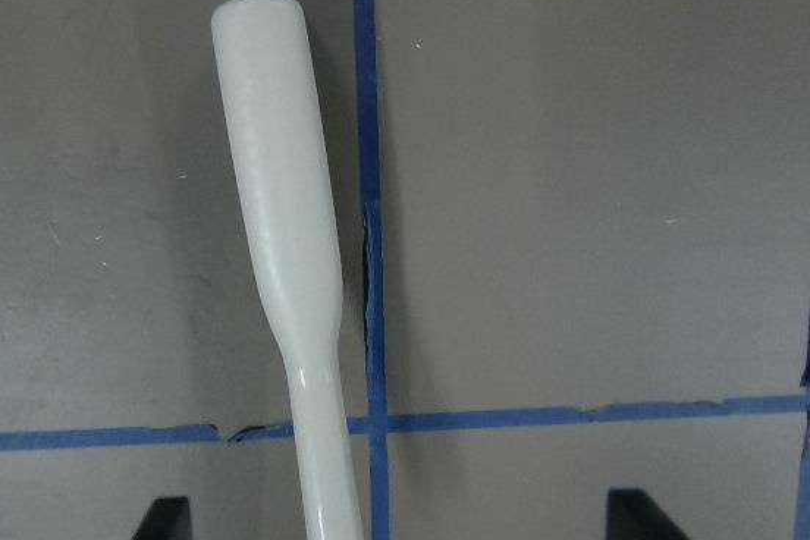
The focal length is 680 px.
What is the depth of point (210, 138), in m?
0.329
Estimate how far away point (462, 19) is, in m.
0.323
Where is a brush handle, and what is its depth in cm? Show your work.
Pixel: (260, 37)
Edge pixels: (265, 311), (340, 298)
Span in pixels = sqrt((340 - 265)**2 + (311 - 298)**2) = 76 px
True span ~ 3.3 cm
Depth = focal length * true span / span in pixels = 680 * 3.3 / 76 = 29.5 cm
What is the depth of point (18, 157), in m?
0.327
